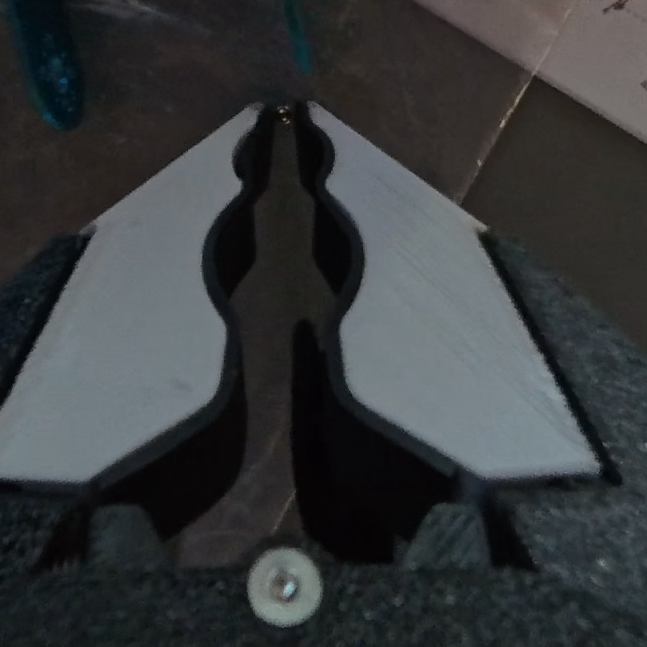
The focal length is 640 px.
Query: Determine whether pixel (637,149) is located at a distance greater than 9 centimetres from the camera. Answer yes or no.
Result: Yes.
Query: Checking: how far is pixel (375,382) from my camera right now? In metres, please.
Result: 0.077 metres.
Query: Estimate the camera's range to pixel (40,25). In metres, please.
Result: 0.124 metres.
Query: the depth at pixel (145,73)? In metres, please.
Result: 0.143 metres.
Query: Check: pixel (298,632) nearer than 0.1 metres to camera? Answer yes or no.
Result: Yes.
